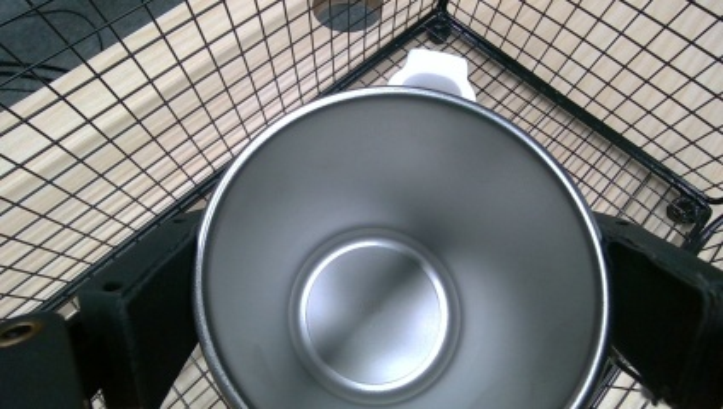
Query: Need to know the nearer one: the spot at 614,379 or the spot at 515,46.
1: the spot at 515,46
2: the spot at 614,379
Result: 2
Query: i need the depth for the spot at 224,118
1: 9 inches
2: 15 inches
Result: 1
Query: Tell me how far into the scene the spot at 439,29 sits, measured from the camera.
1: 14 inches
2: 7 inches
3: 10 inches
4: 21 inches
Result: 3
Query: The spot at 614,379 to the spot at 99,142, how far?
1: 6 inches
2: 12 inches
3: 3 inches
4: 23 inches
Result: 2
Query: Estimate the distance between the camera and the spot at 321,55.
1: 10 inches
2: 33 inches
3: 15 inches
4: 22 inches
Result: 1
